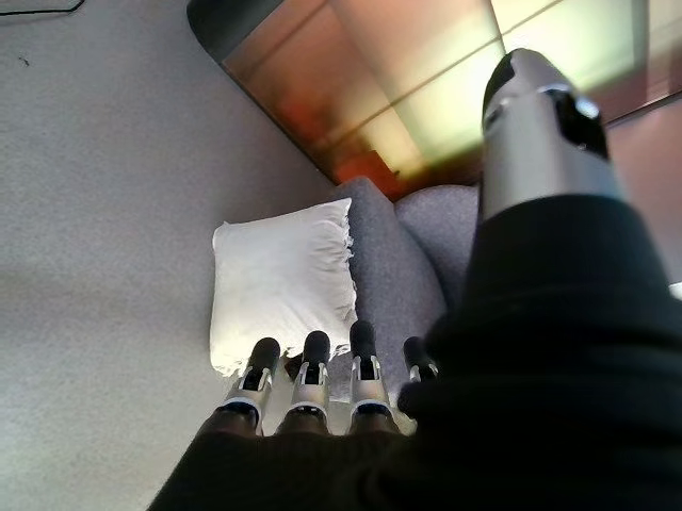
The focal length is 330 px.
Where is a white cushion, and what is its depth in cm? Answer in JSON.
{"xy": [285, 286], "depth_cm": 77.2}
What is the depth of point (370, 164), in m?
1.620
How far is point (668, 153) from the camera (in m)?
1.256
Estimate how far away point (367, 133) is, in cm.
148.7
